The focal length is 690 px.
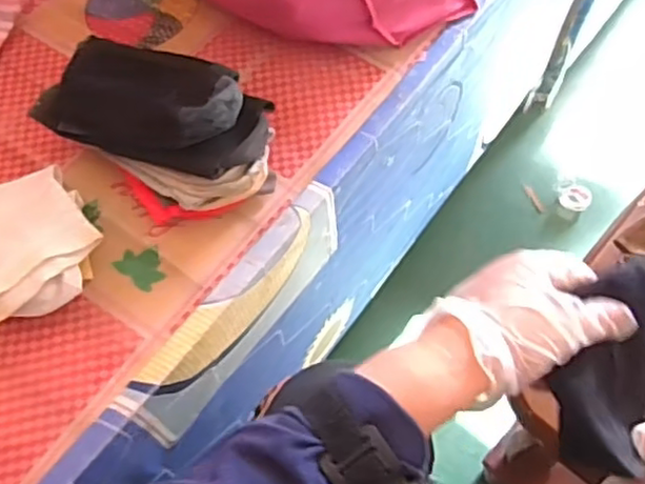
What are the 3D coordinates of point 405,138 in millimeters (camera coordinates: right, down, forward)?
(79, -99, 661)

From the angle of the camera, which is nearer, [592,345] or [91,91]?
[592,345]

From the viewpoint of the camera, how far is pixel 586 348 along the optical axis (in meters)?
0.424

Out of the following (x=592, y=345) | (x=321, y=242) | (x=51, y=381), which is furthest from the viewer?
(x=321, y=242)

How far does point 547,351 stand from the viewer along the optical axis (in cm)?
40.0

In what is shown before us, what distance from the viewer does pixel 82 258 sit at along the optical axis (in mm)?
505

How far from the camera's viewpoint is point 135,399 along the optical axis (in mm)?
481

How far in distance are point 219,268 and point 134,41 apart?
0.847 ft

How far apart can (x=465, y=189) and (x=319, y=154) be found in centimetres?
55.7

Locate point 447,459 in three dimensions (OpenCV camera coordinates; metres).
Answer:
(0.170, 0.295, 0.947)

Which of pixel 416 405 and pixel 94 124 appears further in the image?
pixel 94 124

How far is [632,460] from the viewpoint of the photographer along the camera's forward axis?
42.8cm

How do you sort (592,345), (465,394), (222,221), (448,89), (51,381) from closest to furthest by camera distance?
(465,394) < (592,345) < (51,381) < (222,221) < (448,89)

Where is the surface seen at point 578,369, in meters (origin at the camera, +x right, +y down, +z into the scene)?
(0.159, 0.080, 0.434)

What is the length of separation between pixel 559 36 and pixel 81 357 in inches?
35.58

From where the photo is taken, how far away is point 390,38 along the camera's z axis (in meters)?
0.615

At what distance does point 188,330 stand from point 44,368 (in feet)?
0.346

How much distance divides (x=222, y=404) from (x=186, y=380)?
0.345 feet

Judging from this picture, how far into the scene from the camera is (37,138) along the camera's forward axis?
1.943 ft

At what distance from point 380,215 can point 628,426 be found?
341 millimetres

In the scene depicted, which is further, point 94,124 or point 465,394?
point 94,124

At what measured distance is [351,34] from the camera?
0.604 meters

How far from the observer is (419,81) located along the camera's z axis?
622mm
